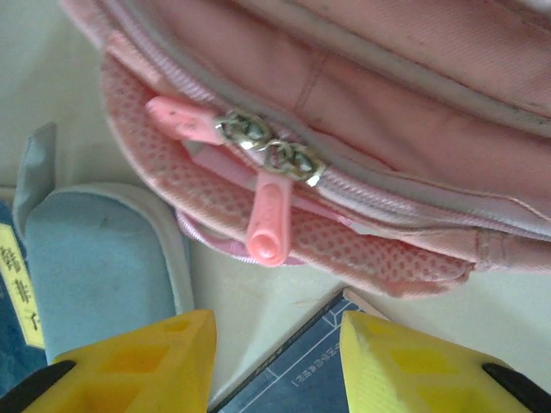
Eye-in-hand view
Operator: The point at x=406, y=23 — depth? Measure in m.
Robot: around 0.081 m
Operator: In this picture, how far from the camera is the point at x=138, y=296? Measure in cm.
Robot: around 16.1 cm
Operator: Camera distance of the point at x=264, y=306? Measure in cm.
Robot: around 18.5 cm
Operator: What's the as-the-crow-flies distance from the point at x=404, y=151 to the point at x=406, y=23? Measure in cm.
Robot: around 3.2 cm
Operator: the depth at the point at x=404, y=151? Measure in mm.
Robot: around 93 mm
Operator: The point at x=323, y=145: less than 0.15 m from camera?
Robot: yes
